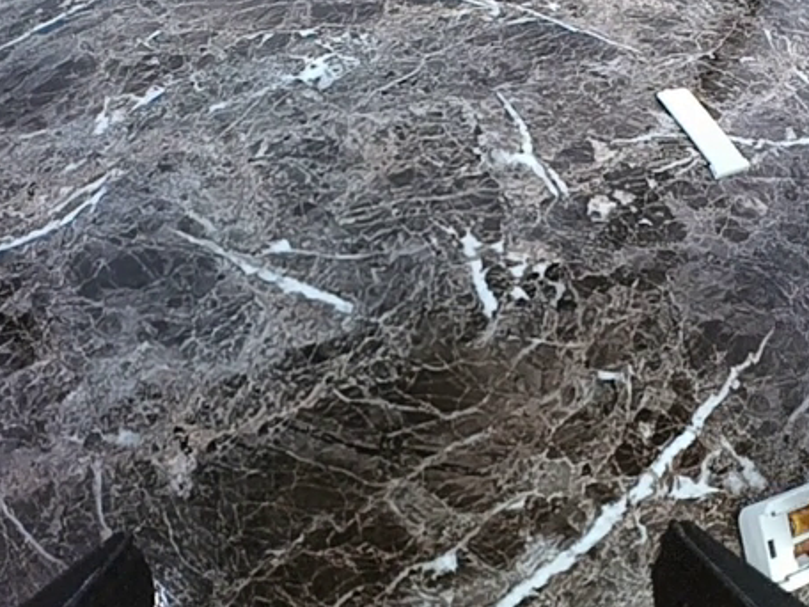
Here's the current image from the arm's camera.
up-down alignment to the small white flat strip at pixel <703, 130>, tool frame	24mm up.
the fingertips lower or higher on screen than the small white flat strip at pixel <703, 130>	Lower.
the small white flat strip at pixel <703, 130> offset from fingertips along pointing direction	237mm.
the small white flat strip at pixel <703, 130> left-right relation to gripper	Right.
